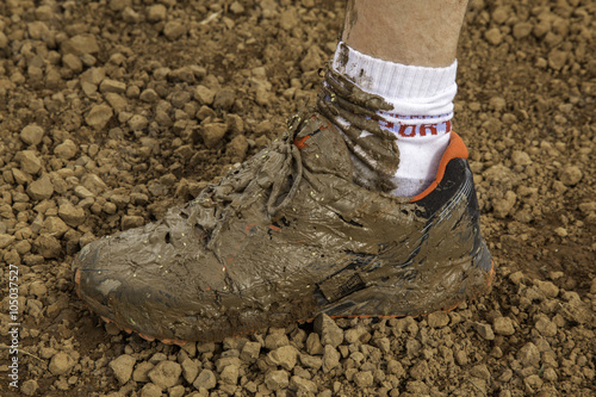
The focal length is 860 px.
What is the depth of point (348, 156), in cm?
58.2
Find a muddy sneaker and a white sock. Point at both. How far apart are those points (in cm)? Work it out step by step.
Muddy sneaker: pixel (295, 241), depth: about 58.1 cm
White sock: pixel (408, 111), depth: about 57.3 cm
Offset across the image: about 11.5 cm
Depth offset = 58.1 - 57.3 = 0.8 cm
Straight-line distance = sqrt(offset across the image^2 + depth offset^2) = sqrt(11.5^2 + 0.8^2) = 11.5 cm
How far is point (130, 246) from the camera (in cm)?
60.3
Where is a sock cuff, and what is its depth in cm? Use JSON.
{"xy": [399, 81], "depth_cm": 56.9}
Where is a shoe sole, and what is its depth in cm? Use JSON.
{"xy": [299, 321], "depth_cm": 60.8}
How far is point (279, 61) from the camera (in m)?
0.86
